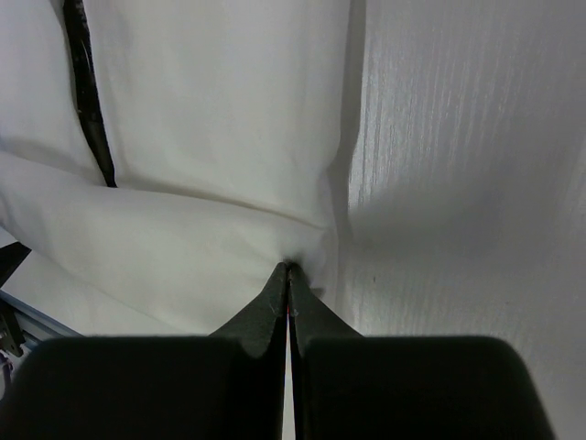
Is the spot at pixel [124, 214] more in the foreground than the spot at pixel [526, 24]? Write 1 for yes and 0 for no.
0

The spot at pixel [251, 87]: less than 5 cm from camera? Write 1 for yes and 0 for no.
0

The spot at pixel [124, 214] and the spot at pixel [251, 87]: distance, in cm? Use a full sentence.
The distance from the spot at pixel [124, 214] to the spot at pixel [251, 87] is 10.5 cm.

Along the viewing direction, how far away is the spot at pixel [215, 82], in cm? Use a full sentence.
Relative to the camera, the spot at pixel [215, 82] sits at a depth of 14.0 cm.

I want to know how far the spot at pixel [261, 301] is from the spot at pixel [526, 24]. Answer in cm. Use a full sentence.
Going straight from the spot at pixel [261, 301] to the spot at pixel [526, 24] covers 10.1 cm.

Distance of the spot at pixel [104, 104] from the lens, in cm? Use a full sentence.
From the lens, the spot at pixel [104, 104] is about 17.6 cm away.

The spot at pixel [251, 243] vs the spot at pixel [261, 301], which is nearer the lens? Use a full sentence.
Of the spot at pixel [251, 243] and the spot at pixel [261, 301], the one in front from the camera's view is the spot at pixel [261, 301].

